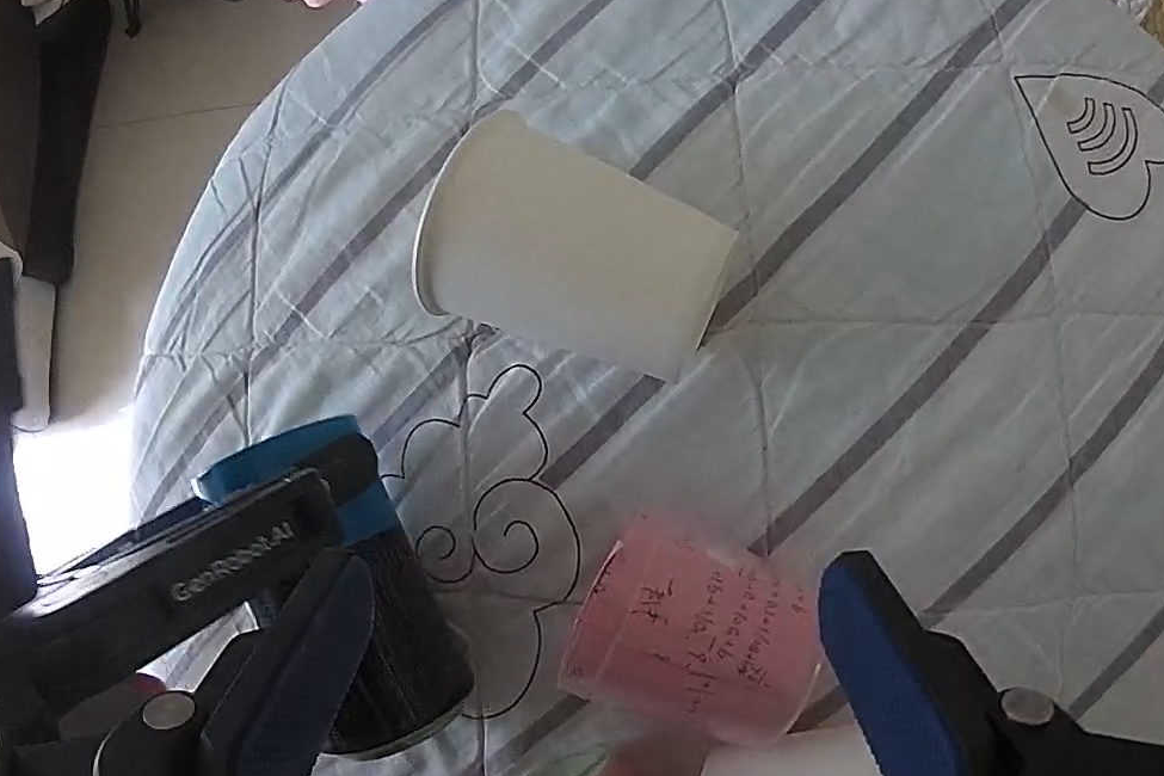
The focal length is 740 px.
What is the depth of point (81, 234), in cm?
136.5
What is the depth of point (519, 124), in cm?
22.2
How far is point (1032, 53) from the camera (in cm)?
22.6
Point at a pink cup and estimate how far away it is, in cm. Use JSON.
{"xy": [681, 630], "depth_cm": 18.7}
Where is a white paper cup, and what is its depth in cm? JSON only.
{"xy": [542, 242], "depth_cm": 21.0}
